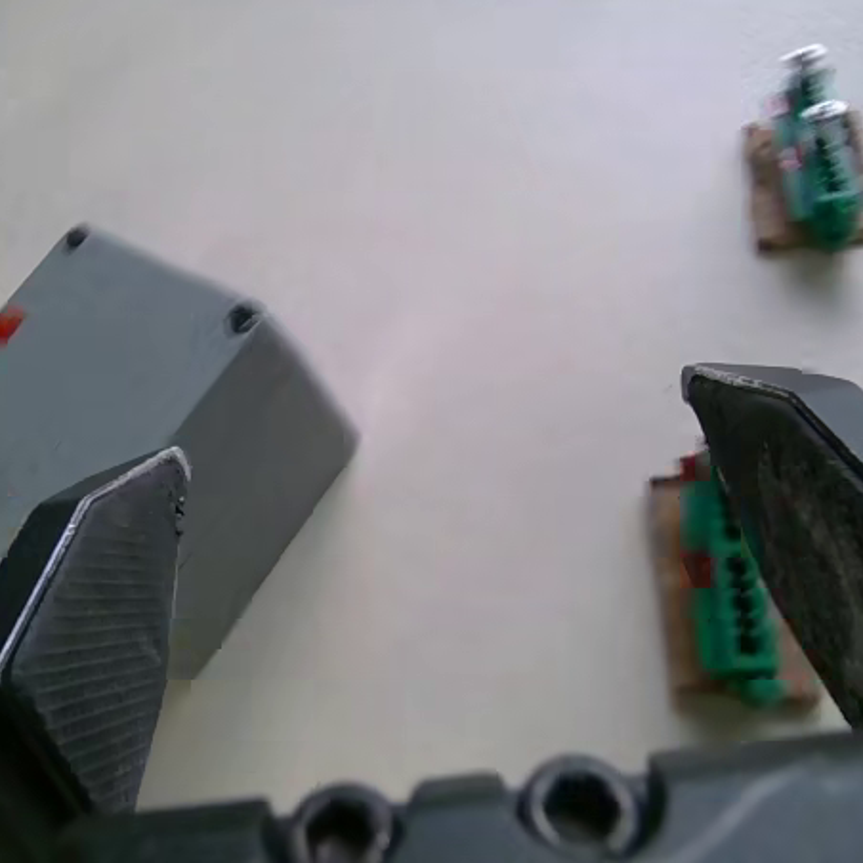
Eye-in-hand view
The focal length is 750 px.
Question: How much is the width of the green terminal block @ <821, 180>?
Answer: 17 mm

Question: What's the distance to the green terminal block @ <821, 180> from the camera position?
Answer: 165 mm

